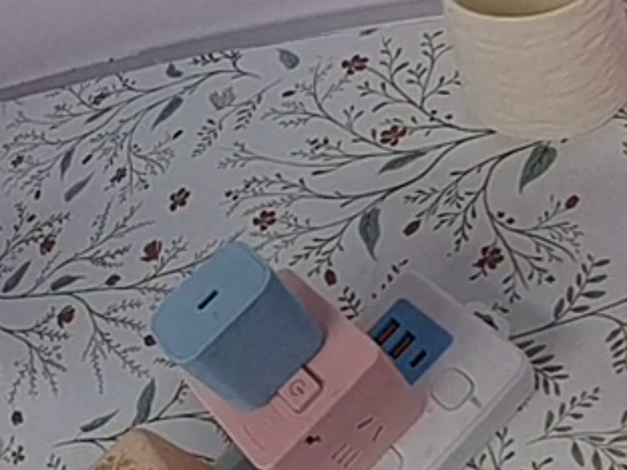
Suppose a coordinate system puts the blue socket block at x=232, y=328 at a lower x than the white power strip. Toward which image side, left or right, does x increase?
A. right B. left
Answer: A
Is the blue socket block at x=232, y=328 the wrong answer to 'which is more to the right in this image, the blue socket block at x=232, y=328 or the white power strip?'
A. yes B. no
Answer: A
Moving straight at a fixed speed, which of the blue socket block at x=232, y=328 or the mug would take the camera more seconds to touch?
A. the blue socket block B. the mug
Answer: B
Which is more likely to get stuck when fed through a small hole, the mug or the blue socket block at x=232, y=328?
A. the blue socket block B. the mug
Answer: B
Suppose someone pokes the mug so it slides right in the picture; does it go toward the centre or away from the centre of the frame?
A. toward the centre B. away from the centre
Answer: B
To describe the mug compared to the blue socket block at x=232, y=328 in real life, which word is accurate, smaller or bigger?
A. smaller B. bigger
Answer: B
